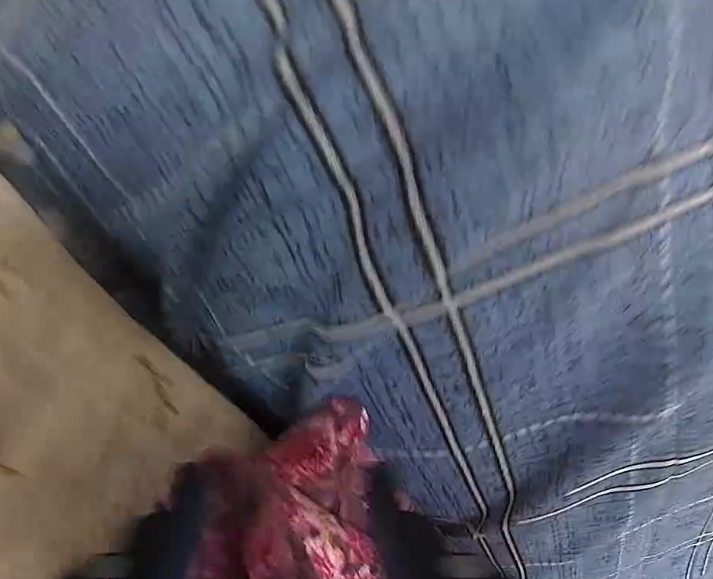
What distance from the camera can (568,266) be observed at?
13.0 cm

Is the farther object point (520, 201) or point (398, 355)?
point (398, 355)

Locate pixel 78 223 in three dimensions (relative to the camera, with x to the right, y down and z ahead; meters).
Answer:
(-0.083, -0.022, 0.128)

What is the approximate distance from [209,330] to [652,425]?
0.601ft

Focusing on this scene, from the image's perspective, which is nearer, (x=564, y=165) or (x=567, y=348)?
(x=564, y=165)

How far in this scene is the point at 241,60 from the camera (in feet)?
0.327

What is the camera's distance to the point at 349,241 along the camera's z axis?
13.0cm

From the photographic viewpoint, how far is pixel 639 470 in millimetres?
195

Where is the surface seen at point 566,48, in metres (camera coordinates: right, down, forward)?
(0.050, -0.057, 0.094)

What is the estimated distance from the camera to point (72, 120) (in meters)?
0.107

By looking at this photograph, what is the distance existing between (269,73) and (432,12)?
0.039m

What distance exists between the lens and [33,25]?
88 mm

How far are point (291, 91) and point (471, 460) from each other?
0.160m

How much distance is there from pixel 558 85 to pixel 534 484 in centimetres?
17.6

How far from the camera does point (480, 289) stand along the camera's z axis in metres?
0.138

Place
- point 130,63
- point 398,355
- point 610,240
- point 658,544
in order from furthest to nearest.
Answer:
point 658,544
point 398,355
point 610,240
point 130,63

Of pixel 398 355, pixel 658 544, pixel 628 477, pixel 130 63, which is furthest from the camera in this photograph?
pixel 658 544

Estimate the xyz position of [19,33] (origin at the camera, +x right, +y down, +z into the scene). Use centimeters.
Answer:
(-8.2, -7.1, 8.9)

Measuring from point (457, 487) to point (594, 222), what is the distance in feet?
0.460

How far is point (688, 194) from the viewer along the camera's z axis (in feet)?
0.368

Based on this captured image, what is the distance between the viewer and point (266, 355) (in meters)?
0.159

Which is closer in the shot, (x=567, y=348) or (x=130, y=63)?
(x=130, y=63)

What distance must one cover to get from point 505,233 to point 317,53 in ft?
0.217
